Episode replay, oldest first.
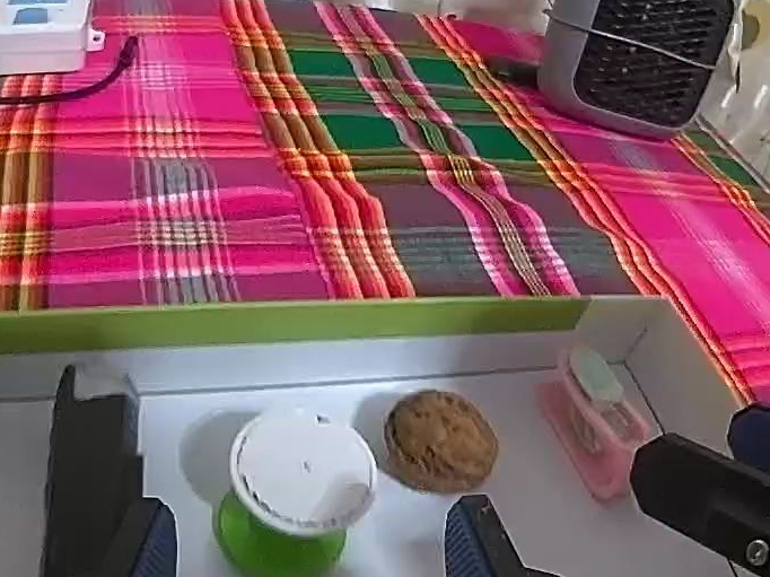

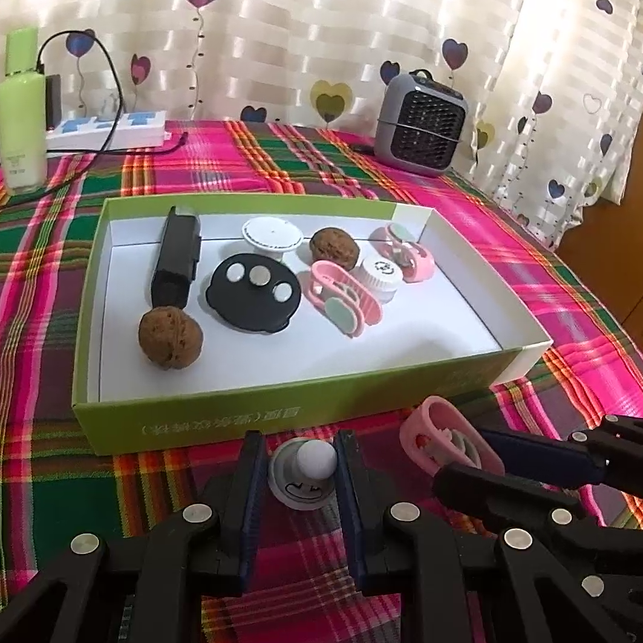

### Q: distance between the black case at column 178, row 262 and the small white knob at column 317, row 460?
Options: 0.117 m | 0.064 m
0.117 m

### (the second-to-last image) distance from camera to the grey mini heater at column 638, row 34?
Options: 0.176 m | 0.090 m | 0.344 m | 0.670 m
0.344 m

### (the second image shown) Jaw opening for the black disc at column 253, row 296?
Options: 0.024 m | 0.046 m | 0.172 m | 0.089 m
0.046 m

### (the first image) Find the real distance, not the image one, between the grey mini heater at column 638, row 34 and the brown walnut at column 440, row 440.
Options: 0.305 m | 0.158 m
0.305 m

